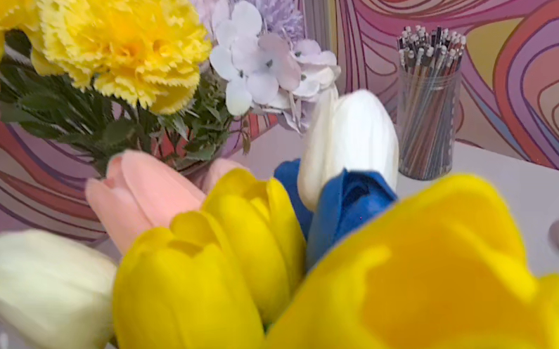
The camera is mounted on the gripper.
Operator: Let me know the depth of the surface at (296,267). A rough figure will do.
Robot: Close to 14 centimetres.
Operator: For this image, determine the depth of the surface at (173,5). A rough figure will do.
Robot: I'd say 23 centimetres.
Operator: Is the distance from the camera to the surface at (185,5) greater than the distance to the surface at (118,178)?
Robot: yes
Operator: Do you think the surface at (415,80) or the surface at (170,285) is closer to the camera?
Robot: The closer one is the surface at (170,285).
